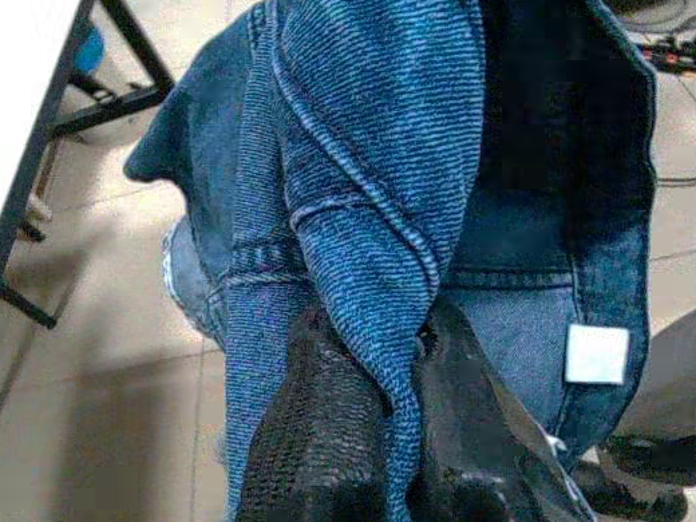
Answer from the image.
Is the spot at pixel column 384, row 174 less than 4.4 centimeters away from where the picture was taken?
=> No
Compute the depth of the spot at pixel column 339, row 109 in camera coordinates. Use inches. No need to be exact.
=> About 3 inches
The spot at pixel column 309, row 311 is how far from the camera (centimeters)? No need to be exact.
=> About 8 centimeters
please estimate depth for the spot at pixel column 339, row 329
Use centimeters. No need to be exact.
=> About 7 centimeters
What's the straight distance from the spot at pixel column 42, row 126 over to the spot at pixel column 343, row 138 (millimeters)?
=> About 417 millimeters
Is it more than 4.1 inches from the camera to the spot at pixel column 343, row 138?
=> No
